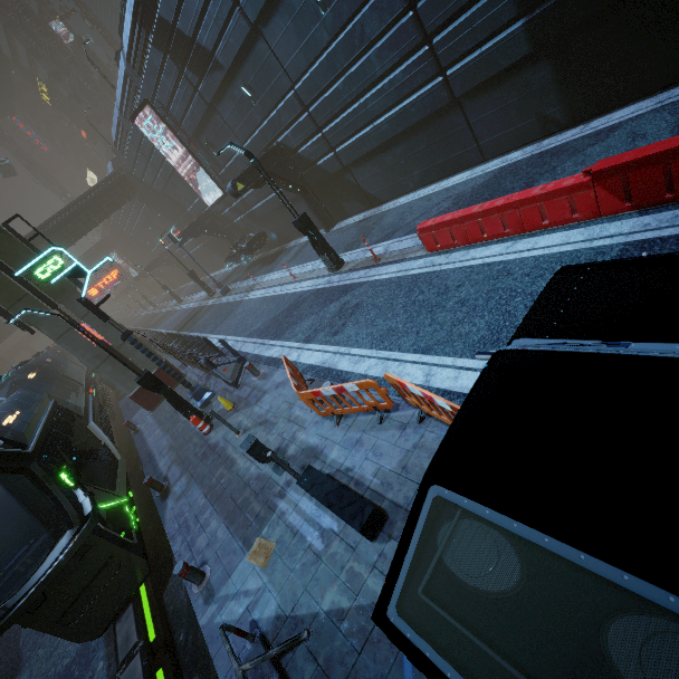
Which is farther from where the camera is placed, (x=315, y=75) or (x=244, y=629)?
(x=315, y=75)

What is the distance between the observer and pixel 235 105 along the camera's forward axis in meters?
17.8

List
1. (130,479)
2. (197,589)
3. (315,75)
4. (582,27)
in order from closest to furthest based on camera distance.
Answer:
(197,589), (582,27), (315,75), (130,479)

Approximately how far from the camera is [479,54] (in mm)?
10259

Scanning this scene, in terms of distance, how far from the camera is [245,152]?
11.9 meters

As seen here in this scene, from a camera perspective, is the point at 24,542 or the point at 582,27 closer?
the point at 24,542

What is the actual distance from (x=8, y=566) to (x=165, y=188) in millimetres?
30245

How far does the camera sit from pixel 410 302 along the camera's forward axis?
29.7ft

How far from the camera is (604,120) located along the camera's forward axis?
9.59m

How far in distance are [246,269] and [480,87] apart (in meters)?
20.3

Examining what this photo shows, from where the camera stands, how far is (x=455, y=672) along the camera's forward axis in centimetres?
190

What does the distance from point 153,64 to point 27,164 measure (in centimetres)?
7063

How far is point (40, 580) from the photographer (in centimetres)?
656

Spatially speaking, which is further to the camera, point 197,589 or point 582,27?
point 582,27

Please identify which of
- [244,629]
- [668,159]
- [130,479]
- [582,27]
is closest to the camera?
[244,629]

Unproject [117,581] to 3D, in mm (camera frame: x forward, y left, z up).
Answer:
(7681, 4866, -5312)

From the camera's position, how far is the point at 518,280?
710 cm

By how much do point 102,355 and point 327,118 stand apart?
1367cm

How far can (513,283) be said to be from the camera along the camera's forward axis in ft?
23.5

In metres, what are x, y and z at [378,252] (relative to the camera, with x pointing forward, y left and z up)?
(12.94, -1.38, 3.11)

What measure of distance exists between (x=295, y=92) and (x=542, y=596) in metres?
17.8

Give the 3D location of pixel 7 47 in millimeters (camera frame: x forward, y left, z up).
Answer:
(49166, 45768, 40182)

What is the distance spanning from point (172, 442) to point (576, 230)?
1285cm
